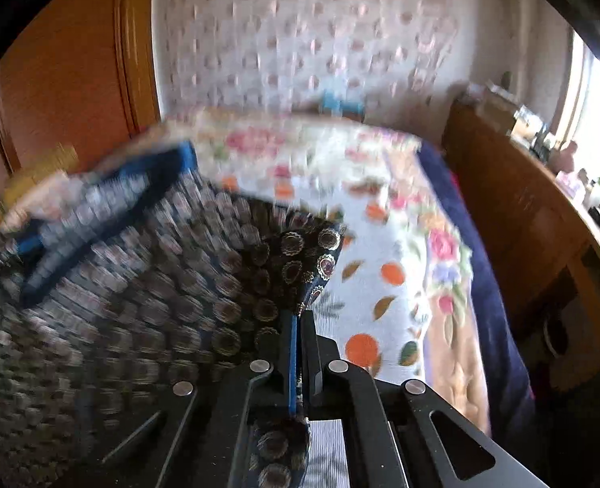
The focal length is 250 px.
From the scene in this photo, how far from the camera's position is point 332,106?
1640mm

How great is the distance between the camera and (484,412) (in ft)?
1.05

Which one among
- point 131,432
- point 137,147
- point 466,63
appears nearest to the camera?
point 131,432

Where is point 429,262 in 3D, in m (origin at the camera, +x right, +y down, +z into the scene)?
(0.339, 0.048, 0.601)

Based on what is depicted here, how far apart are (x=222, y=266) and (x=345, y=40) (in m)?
1.84

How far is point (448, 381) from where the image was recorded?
382mm

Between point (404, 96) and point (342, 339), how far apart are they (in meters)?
1.95

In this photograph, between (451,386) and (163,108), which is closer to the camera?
(451,386)

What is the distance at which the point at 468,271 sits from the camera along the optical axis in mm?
594

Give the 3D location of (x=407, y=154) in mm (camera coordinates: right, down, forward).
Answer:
(484, -407, 1021)

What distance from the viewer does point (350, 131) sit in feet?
3.60

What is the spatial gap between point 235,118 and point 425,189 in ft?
3.04

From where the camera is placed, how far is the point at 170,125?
105.0cm

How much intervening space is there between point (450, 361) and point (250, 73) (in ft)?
6.29

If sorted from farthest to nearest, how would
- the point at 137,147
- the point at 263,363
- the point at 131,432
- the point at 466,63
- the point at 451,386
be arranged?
the point at 466,63, the point at 137,147, the point at 451,386, the point at 263,363, the point at 131,432

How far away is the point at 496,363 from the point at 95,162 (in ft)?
5.04

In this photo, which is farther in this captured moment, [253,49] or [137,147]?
[253,49]

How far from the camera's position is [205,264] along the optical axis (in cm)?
17.2

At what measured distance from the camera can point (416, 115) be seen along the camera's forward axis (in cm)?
161.1

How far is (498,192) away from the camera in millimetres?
1013

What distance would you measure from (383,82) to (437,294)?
5.304 ft

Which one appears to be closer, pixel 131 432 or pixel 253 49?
pixel 131 432

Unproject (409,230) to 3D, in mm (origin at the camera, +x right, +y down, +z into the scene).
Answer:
(309, -40, 671)
